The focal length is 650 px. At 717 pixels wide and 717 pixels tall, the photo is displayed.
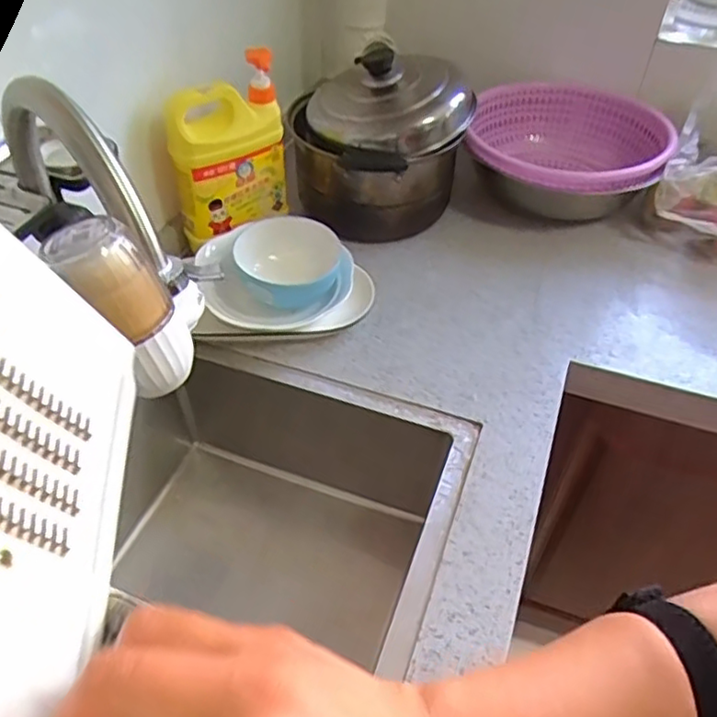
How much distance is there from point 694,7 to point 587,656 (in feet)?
4.110

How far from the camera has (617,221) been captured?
0.986 meters

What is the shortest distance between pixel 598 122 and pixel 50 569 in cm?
105.2

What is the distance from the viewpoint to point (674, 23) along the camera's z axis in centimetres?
111.0

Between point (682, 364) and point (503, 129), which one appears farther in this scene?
point (503, 129)

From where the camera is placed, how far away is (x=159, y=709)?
0.635ft

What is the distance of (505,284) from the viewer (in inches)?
34.28

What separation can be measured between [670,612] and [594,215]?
2.471 feet

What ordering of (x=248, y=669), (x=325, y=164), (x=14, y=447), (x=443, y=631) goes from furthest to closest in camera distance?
1. (x=325, y=164)
2. (x=443, y=631)
3. (x=14, y=447)
4. (x=248, y=669)

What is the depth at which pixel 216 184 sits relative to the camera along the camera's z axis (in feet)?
2.621

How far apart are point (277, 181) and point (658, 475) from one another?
65.2 centimetres

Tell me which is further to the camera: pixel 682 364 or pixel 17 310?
pixel 682 364

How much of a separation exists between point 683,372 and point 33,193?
71.3cm

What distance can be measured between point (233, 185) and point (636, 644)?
69.2cm

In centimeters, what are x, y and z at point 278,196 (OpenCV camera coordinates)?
(-10.7, -21.5, 86.6)

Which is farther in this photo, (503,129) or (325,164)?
(503,129)

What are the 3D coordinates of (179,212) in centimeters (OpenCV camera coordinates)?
(-23.5, -19.2, 85.9)

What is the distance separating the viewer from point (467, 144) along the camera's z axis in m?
0.895

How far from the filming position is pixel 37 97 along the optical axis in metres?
0.421

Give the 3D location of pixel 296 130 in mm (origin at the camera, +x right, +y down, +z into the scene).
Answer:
(-82, -300, 861)

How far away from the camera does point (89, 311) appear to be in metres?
0.310

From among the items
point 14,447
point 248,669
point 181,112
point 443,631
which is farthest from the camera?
point 181,112

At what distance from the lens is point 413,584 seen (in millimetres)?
577
